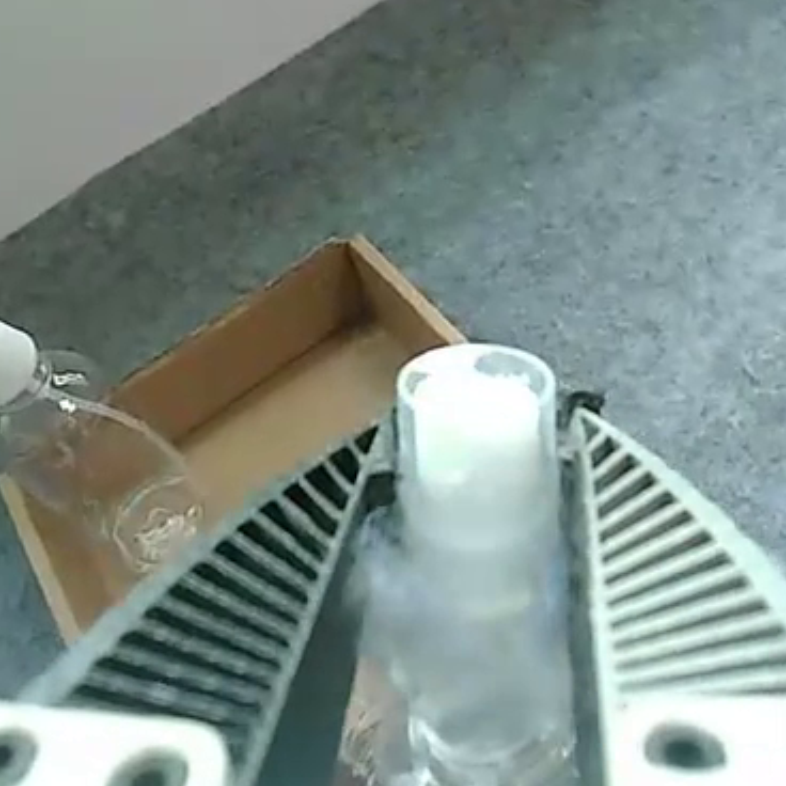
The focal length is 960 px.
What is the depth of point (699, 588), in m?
0.10
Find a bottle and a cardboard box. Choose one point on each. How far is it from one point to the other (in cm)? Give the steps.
Bottle: pixel (82, 458), depth: about 29.8 cm
Cardboard box: pixel (291, 372), depth: about 38.3 cm
Offset across the image: about 5.6 cm
Depth offset = 38.3 - 29.8 = 8.5 cm
Distance = sqrt(offset across the image^2 + depth offset^2) = sqrt(5.6^2 + 8.5^2) = 10.2 cm
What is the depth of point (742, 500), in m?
0.32
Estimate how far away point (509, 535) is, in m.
0.12
